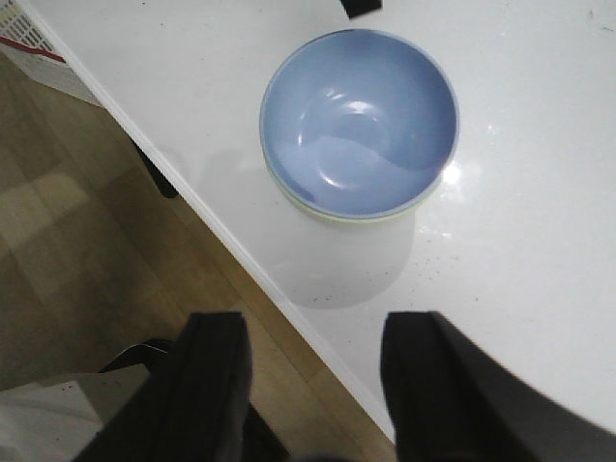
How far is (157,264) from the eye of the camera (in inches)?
47.77

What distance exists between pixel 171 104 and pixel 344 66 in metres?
0.166

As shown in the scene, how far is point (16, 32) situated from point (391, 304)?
1357 mm

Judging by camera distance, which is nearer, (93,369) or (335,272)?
(335,272)

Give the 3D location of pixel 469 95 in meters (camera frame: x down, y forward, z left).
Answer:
(-0.120, 0.420, -0.142)

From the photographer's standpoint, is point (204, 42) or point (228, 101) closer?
point (228, 101)

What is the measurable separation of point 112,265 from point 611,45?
113.0 centimetres

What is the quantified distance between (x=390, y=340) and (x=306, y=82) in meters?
0.281

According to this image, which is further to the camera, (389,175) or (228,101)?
(228,101)

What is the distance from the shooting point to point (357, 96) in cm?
37.3

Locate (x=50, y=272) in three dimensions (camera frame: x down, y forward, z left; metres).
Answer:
(0.104, 1.217, 0.653)

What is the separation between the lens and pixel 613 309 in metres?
0.342

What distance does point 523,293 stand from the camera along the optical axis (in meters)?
0.348

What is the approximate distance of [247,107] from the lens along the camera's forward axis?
422mm

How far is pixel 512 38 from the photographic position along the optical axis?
1.456 feet

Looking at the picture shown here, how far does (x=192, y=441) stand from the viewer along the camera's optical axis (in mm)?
75

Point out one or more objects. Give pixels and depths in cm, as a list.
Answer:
- wooden floor [76, 241]: 124.7 cm
- blue bowl [358, 120]: 37.8 cm
- white basket [17, 32]: 125.0 cm

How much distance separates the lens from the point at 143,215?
1270 millimetres
